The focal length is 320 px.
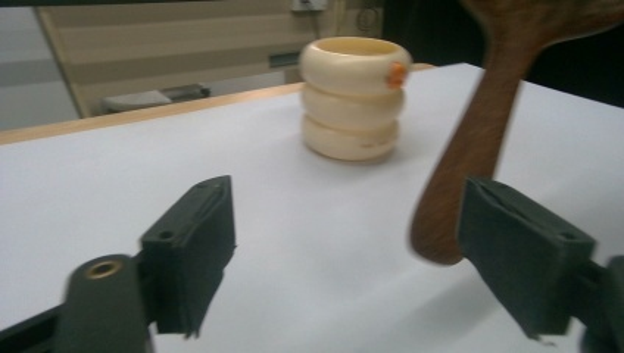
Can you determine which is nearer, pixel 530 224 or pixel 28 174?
pixel 530 224

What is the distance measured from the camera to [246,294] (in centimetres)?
18.7

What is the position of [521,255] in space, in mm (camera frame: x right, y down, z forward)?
(47, 18, 71)

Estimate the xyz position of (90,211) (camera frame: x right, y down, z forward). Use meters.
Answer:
(-0.171, 0.026, 0.245)

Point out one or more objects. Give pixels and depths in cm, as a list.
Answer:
- cream ringed holder [356, 94]: 27.3 cm

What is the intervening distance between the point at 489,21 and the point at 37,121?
146.1 cm

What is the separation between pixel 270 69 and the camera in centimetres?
155.0

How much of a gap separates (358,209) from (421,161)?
10.5 centimetres

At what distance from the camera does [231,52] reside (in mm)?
1416

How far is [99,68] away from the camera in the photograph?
118.5cm

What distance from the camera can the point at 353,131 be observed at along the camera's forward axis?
0.293 m

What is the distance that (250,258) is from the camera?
0.210 metres

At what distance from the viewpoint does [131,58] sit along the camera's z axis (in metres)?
1.226

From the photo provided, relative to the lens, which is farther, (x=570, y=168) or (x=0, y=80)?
(x=0, y=80)

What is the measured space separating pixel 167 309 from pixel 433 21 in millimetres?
1400

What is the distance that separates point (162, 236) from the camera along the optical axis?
0.067 metres

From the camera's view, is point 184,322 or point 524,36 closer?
point 184,322

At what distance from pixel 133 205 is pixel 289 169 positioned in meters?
0.132
